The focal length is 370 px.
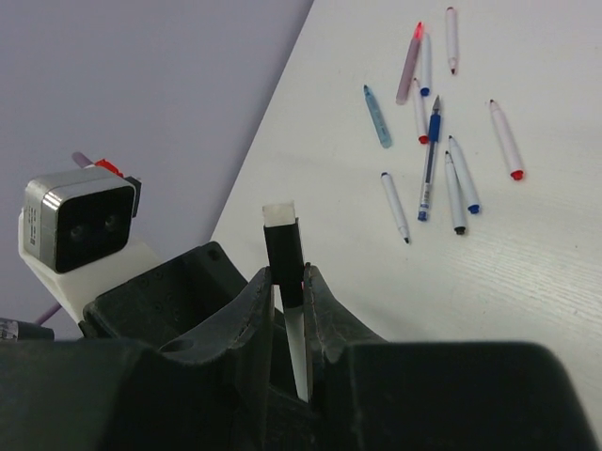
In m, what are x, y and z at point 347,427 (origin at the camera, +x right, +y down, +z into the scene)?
(0.004, 0.018, 0.034)

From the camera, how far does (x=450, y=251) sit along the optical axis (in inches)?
13.12

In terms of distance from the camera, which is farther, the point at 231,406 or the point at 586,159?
the point at 586,159

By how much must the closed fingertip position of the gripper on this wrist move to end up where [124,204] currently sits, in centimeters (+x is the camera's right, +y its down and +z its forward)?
(-8.9, -3.2, 4.6)

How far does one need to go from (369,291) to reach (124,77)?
44.3 centimetres

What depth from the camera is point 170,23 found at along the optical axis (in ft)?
1.745

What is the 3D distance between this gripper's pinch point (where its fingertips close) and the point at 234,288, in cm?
7.1

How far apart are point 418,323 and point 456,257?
0.225 ft

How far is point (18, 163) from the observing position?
472mm

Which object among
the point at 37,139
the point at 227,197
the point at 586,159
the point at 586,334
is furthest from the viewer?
the point at 227,197

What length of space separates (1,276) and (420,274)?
537 mm

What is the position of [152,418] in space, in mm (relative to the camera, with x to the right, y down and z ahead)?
(-16, 20, 39)

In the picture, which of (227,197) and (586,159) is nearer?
(586,159)

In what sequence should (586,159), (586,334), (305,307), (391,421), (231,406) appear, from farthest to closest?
(586,159), (586,334), (305,307), (231,406), (391,421)

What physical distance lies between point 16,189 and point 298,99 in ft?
1.343

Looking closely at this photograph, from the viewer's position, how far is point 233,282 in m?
0.214

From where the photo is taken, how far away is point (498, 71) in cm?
35.0

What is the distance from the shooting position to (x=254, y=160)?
624mm

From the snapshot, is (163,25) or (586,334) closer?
(586,334)

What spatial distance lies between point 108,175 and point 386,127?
324mm

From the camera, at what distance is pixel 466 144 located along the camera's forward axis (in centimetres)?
35.3

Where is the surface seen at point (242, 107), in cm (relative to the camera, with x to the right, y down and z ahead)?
(-10.3, -20.6, 63.3)

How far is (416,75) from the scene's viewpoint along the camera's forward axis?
423mm

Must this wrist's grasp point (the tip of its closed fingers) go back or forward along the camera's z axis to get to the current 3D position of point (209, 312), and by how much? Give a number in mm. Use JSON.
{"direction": "forward", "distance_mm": 57}

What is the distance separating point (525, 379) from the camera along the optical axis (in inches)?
1.24

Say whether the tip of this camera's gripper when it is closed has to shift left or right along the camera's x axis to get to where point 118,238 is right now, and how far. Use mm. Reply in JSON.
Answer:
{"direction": "left", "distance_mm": 95}

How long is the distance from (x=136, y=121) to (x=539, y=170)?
20.10 inches
